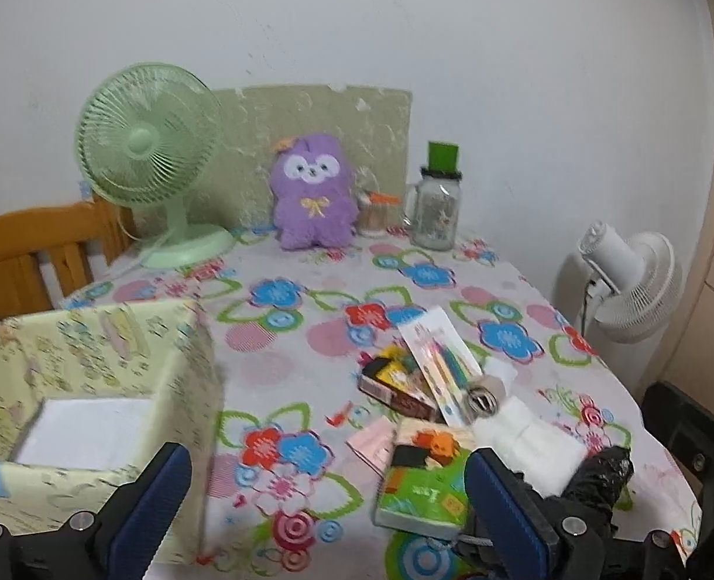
**Is the surface at 238,523 nearer the camera than the yellow printed fabric box located at 89,406 is?**
yes

**Is the surface at 452,556 nearer the camera than the surface at 71,388 is?**
yes

**Is the surface at 597,421 nearer the camera than the surface at 153,143 is?**
yes

**Is the surface at 329,250 nearer the camera than the surface at 554,407 is?**
no

**Please compute the straight-line distance between the surface at 71,388 and the yellow printed fabric box located at 89,406.**
2.3 cm

**Quick check: how far is the surface at 329,250 from the surface at 238,523?**
46.1 cm

